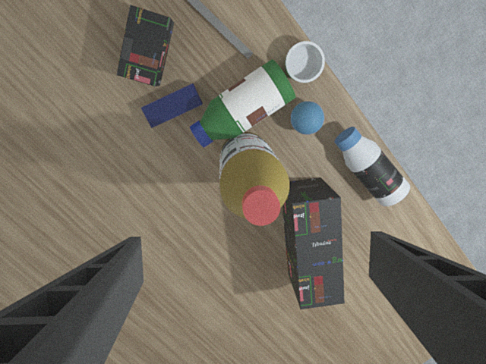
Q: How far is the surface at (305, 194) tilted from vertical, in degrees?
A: 0
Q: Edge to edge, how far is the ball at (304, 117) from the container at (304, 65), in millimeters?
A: 22
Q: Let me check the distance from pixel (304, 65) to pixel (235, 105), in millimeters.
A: 105
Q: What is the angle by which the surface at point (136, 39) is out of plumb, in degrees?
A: 90
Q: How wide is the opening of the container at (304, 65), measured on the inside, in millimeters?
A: 40
